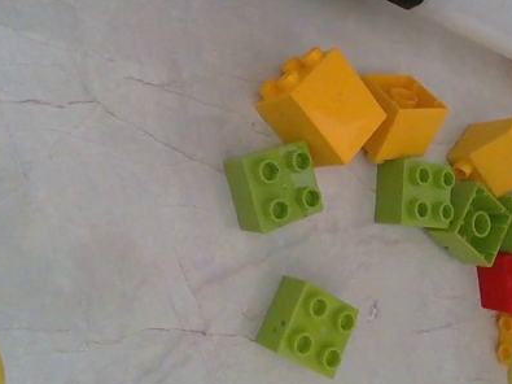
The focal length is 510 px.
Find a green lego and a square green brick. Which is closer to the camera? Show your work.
Green lego: at (411, 186), depth ~ 24.1 cm
Square green brick: at (307, 326), depth ~ 21.0 cm
Depths: 21.0 < 24.1
Closer to the camera: square green brick
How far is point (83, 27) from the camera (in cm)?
19.5
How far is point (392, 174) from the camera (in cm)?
24.7
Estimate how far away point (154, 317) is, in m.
0.20
